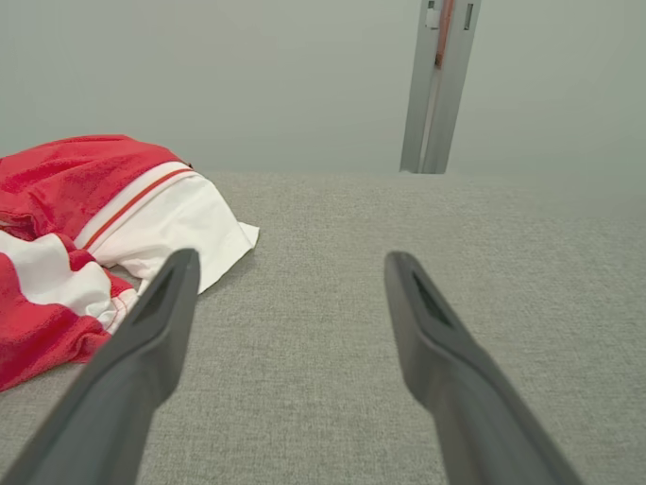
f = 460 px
Let me know how far beyond the spot at (x=75, y=398) the spot at (x=388, y=404) sits along the viewing direction. No need to be exact. Answer: 166 mm
Checking: how far is the spot at (x=175, y=337) from the spot at (x=75, y=398)? No need to be exact. Answer: 22 mm
i need the depth for the spot at (x=287, y=233)
No need to be exact. Answer: 353 mm
For the log: distance between the spot at (x=287, y=233) and the spot at (x=388, y=404)? No need to be exact. Answer: 162 mm
Checking: how far is the spot at (x=298, y=199) from my camera right now? No need to be exact. Answer: 409 mm
i need the depth for the spot at (x=346, y=359)
No need to be exact. Answer: 250 mm
Is the spot at (x=122, y=188) nearer to the point the photo was taken from than the spot at (x=175, y=337)? Yes or no? Answer: No
Please estimate how far the spot at (x=122, y=188) lies from the spot at (x=346, y=359). No need to be exact. Answer: 192 mm
